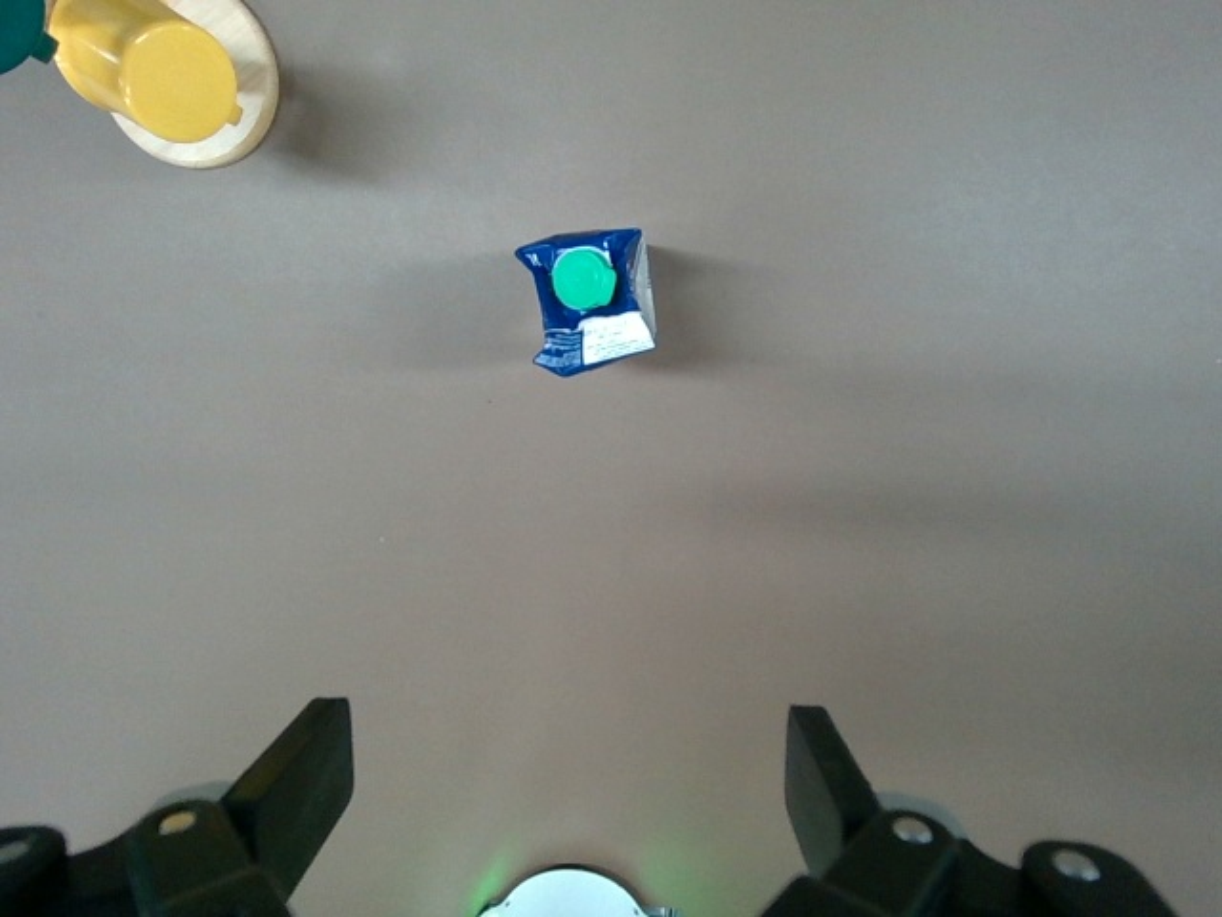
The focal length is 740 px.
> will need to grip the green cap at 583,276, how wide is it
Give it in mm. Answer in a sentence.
The estimated width of the green cap at 583,276 is 33 millimeters.
